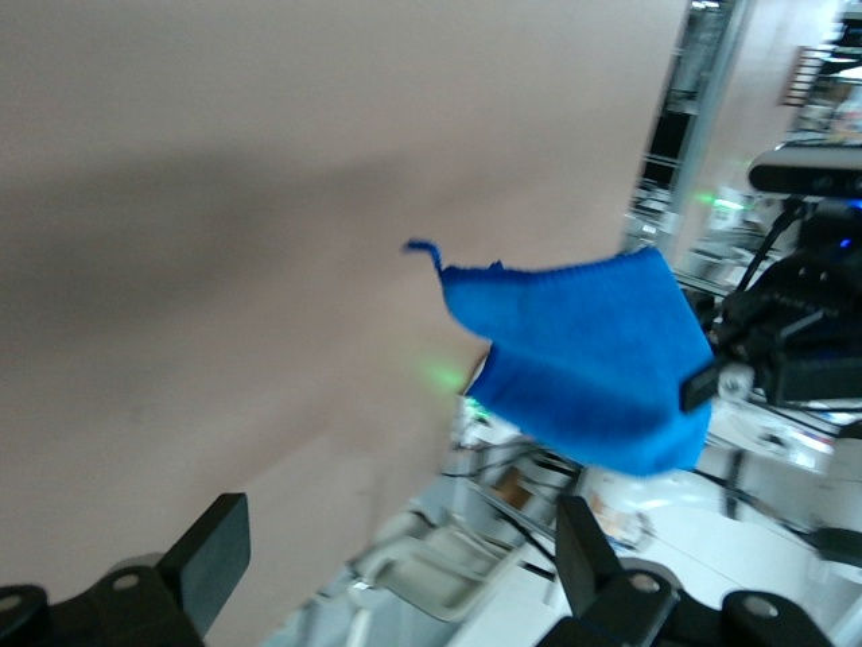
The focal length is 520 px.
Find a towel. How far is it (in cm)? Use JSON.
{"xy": [579, 357], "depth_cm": 28.7}
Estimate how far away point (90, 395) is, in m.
0.462
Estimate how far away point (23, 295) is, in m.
0.393
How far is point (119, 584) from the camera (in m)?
0.103
